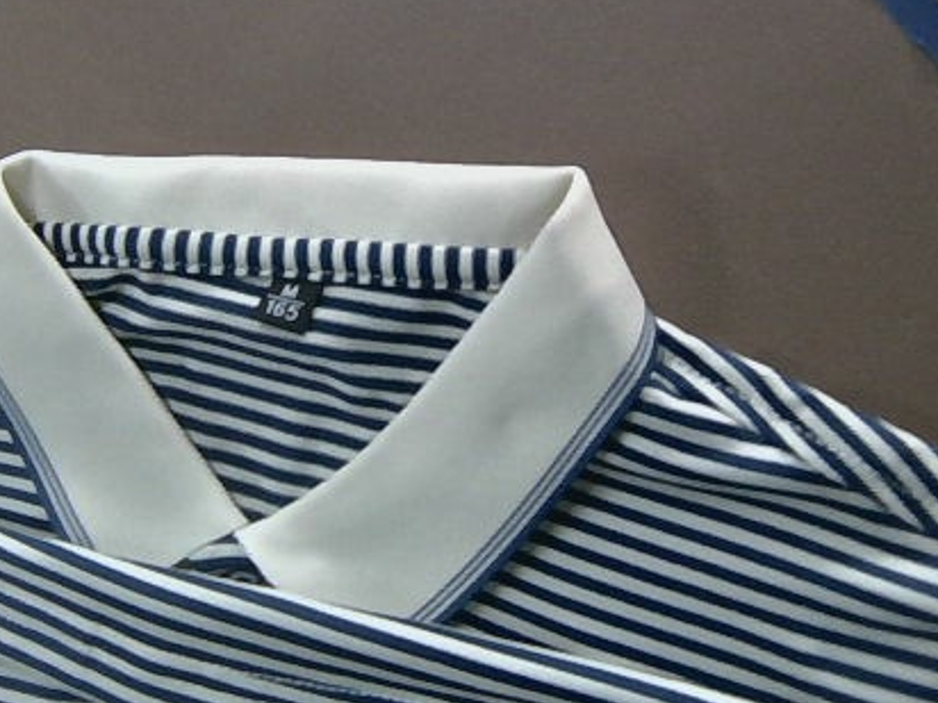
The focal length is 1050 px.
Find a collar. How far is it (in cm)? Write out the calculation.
Pixel: (399, 538)
Endpoints: (291, 590), (307, 160)
Span in pixels = sqrt((307 - 291)^2 + (590 - 160)^2) = 430 px
True span: about 10.3 cm
Depth = focal length * true span / span in pixels = 1050 * 10.3 / 430 = 25.2 cm
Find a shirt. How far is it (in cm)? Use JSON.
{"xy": [262, 472], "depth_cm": 26.3}
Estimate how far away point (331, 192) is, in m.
0.26
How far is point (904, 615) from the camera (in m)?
0.22
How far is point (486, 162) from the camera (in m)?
0.26
